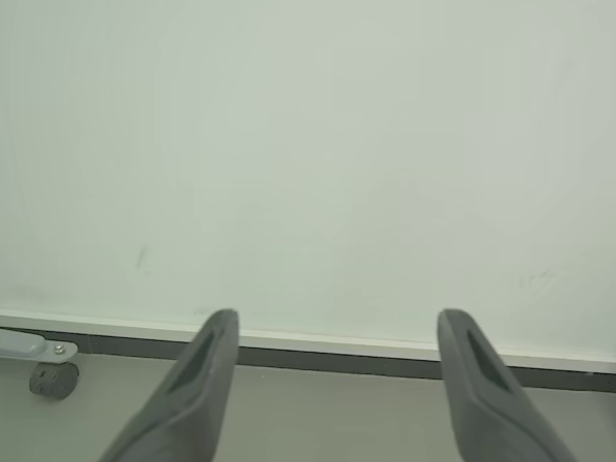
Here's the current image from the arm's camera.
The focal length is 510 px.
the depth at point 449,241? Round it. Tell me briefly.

The depth is 0.69 meters.

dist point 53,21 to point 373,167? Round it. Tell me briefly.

It comes to 0.41 meters.

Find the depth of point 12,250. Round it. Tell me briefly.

Looks like 0.73 meters.

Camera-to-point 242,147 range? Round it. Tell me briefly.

0.65 meters, roughly.

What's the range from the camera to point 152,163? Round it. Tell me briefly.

Point 152,163 sits about 0.67 meters away.

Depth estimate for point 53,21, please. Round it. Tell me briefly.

Estimated at 0.61 meters.

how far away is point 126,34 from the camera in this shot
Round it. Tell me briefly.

That's 0.61 meters.

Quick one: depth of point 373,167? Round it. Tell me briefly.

0.65 meters, roughly.

